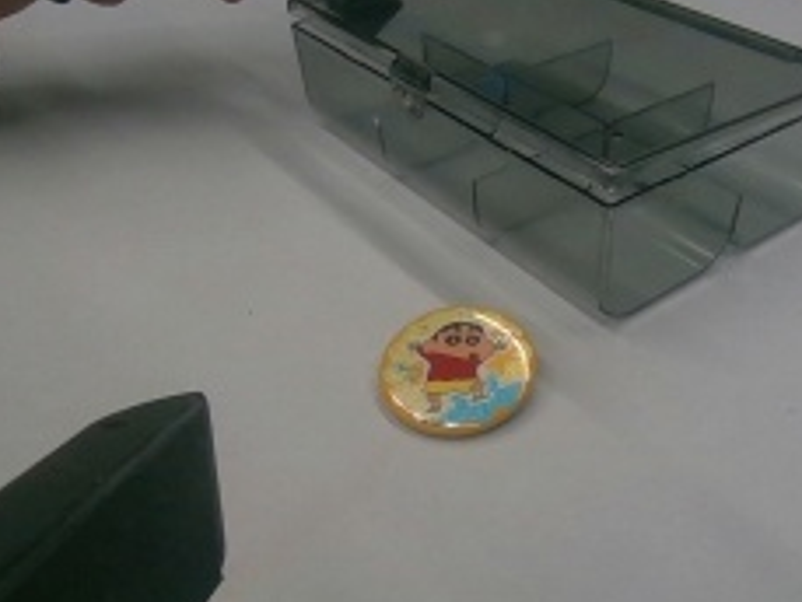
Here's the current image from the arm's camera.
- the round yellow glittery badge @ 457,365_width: 0.042 m
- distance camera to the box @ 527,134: 0.219 m
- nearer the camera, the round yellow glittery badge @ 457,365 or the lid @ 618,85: The round yellow glittery badge
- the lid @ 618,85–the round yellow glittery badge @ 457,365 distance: 0.195 m
